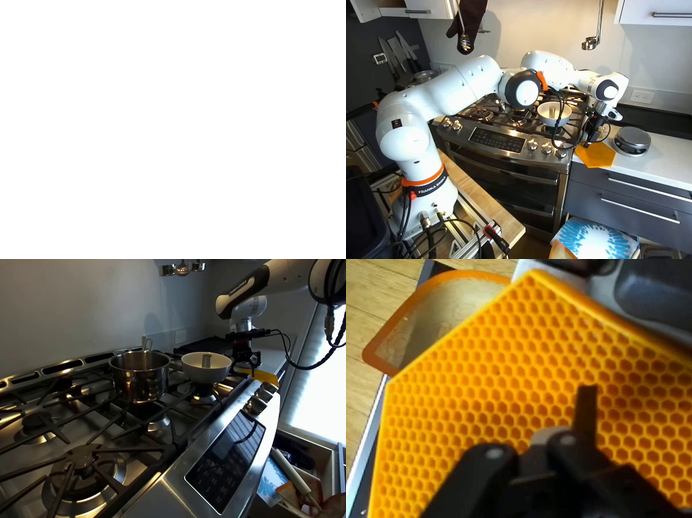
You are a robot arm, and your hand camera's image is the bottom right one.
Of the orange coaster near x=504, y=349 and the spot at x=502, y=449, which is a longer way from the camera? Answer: the orange coaster near x=504, y=349
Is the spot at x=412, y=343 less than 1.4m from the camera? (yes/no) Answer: yes
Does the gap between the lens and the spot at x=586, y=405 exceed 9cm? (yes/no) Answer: yes
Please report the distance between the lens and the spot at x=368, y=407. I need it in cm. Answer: 134.1cm
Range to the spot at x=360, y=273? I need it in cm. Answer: 133.1cm
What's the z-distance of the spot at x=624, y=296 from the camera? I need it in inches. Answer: 5.4in
